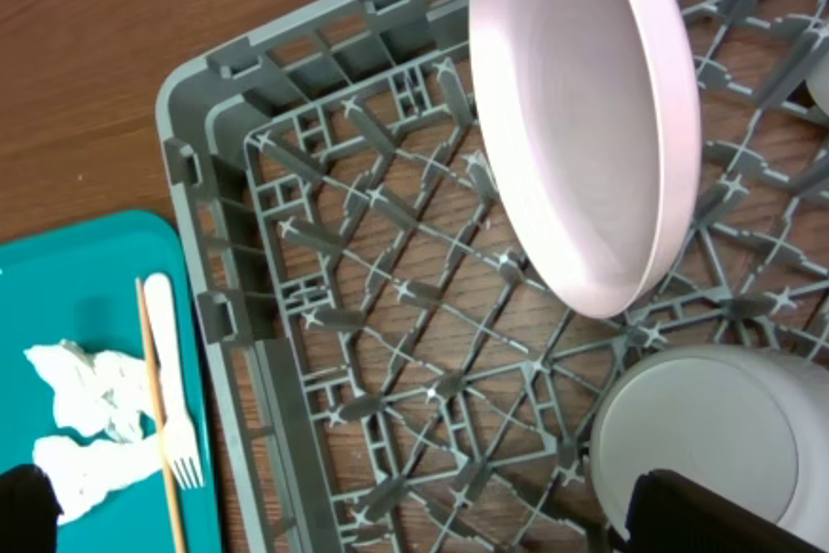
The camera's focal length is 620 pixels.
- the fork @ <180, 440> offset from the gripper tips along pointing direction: 27.7 cm.
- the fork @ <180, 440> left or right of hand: Left.
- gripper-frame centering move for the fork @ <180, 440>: Left: 11.6 cm, down: 21.7 cm.
